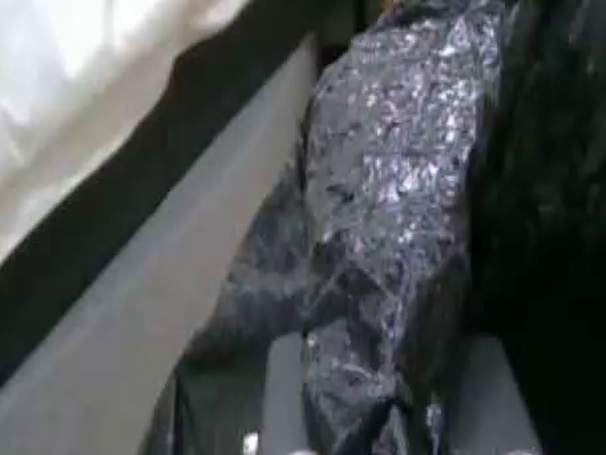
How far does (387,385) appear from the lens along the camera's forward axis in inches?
3.85

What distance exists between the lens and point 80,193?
0.538 metres

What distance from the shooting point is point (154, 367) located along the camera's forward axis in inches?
25.27

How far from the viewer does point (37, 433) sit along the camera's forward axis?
1.658 ft

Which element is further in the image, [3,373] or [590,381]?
[3,373]

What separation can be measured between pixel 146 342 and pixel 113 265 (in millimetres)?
69

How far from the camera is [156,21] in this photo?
54.8cm

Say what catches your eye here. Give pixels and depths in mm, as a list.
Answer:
- black bag liner [395, 269]: 108 mm

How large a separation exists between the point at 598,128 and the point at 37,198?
39.1cm

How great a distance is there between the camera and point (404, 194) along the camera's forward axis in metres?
0.117

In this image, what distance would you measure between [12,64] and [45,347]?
0.590 ft

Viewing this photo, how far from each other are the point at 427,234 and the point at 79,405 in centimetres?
49.7

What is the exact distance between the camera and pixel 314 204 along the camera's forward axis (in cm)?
12.6

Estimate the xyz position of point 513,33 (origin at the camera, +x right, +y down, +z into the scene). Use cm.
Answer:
(4.4, -3.0, 13.8)

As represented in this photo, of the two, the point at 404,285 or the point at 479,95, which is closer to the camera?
the point at 404,285

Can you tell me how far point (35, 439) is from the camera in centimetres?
50.4

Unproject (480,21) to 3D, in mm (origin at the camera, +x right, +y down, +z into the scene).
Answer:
(37, -32, 140)

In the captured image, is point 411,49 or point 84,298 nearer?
point 411,49
